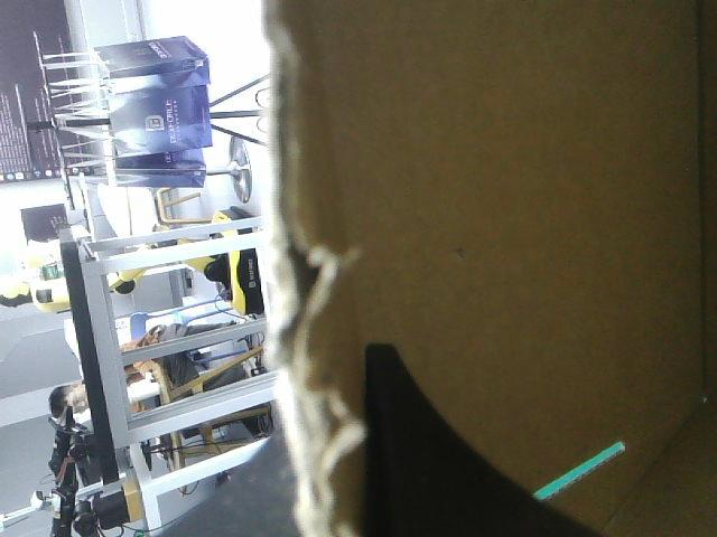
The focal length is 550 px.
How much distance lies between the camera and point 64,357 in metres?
3.838

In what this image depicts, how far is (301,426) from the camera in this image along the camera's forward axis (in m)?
0.084

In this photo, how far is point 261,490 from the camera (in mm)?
68

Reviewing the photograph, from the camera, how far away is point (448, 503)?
6.3cm

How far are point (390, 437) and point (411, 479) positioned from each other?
0.44 inches

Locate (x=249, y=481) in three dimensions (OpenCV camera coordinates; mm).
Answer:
(-13, 31, 71)

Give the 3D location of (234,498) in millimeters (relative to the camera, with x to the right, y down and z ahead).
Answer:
(-14, 31, 67)

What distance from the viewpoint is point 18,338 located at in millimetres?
3726

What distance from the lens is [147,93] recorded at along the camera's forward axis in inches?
96.82

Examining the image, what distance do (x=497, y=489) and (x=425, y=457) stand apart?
0.011 metres

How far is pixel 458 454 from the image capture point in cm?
7.6

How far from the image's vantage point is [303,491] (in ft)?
0.221

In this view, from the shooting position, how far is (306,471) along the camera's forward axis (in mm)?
72

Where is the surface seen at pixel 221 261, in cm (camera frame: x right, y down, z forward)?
(-81.3, 12.5, 339.9)
